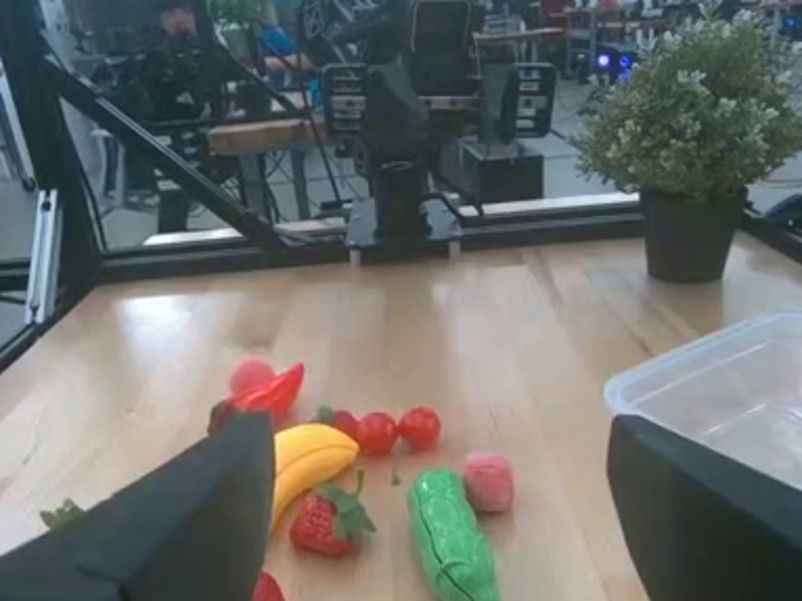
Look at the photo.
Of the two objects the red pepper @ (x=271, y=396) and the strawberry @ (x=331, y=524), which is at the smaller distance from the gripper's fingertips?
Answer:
the strawberry
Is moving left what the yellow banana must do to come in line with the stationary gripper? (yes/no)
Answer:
no
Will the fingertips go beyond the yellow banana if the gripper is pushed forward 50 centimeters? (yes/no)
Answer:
yes
